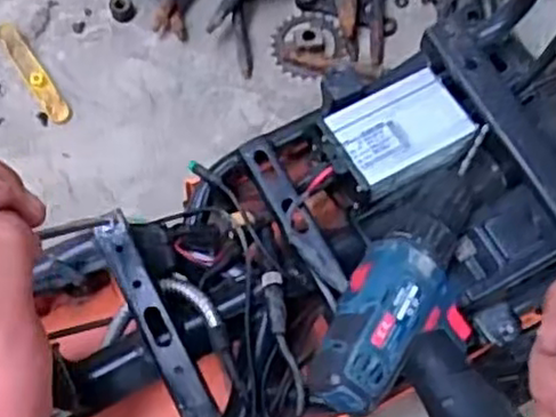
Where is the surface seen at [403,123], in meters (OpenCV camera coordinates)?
(0.096, -0.064, 0.584)

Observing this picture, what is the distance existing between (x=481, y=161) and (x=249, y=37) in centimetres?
43.0

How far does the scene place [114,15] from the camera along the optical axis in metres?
0.957

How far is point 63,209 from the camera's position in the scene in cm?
87.7

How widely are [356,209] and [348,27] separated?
1.321ft

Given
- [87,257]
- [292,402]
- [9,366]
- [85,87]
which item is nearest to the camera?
[9,366]

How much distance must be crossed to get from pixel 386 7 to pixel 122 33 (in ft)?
1.083

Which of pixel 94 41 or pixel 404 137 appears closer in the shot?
pixel 404 137

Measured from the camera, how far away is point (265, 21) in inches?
37.47

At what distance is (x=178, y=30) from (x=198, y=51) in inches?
1.46

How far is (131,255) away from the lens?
54.8cm

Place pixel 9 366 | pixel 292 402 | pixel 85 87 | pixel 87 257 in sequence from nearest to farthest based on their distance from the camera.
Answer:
pixel 9 366
pixel 292 402
pixel 87 257
pixel 85 87

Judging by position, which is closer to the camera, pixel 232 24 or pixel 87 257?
pixel 87 257

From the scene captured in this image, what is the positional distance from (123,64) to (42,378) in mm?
727

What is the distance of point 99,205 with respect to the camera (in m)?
0.876

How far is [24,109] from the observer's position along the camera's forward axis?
921 mm

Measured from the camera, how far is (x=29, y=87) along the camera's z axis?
3.041 ft

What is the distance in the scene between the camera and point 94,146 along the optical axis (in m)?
0.910

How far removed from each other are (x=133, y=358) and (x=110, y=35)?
1.707 feet

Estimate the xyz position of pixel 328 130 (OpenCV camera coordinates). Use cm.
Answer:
(3.8, -5.8, 57.8)

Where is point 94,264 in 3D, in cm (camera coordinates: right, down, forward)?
(-14.1, 4.3, 58.6)

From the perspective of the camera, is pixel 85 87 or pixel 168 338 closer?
pixel 168 338

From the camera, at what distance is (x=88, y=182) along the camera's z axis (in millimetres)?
891
